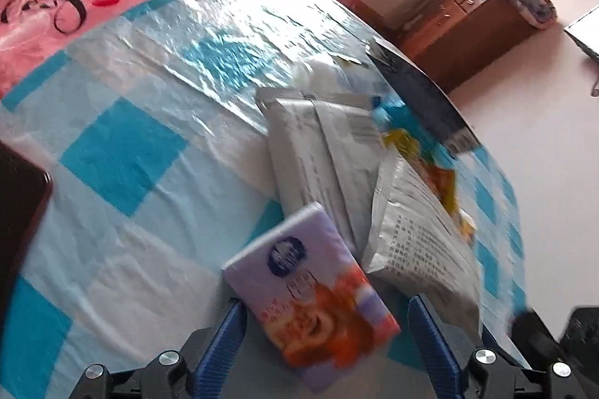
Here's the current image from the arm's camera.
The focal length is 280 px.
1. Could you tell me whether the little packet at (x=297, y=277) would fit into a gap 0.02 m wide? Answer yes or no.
No
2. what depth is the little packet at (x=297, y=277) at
The little packet at (x=297, y=277) sits about 0.12 m away.
